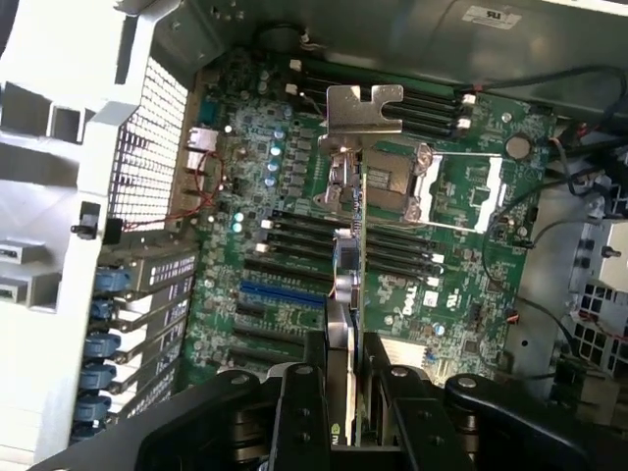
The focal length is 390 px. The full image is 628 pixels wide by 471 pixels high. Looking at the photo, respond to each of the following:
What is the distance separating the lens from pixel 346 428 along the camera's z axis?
13.6 cm

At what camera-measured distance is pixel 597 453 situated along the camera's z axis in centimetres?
7.4

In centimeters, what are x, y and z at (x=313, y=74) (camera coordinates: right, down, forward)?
(0.0, -14.3, 33.1)

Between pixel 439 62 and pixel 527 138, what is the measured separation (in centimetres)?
10.2

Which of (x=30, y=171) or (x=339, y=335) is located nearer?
(x=339, y=335)

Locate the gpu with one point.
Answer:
[349, 266]

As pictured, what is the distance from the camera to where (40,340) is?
0.375 metres

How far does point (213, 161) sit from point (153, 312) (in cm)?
13.7

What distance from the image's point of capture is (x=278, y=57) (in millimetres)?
333

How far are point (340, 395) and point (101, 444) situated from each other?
0.081 m

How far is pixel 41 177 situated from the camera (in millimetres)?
356

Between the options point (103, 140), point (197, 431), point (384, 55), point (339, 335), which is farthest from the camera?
point (384, 55)

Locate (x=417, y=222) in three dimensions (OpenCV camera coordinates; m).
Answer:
(0.089, -0.015, 0.329)

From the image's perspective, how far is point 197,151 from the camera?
311 mm

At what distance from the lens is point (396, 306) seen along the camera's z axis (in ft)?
1.118

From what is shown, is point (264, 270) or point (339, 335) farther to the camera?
point (264, 270)

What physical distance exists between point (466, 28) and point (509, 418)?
0.780 ft

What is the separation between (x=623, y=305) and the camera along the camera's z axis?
293mm
